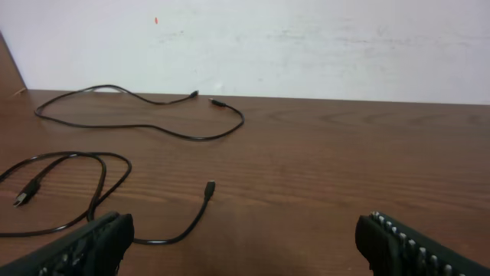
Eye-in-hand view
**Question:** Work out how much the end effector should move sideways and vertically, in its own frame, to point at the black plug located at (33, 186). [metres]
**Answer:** left by 0.285 m, then down by 0.130 m

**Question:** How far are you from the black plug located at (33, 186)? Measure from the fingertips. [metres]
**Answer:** 0.369 m

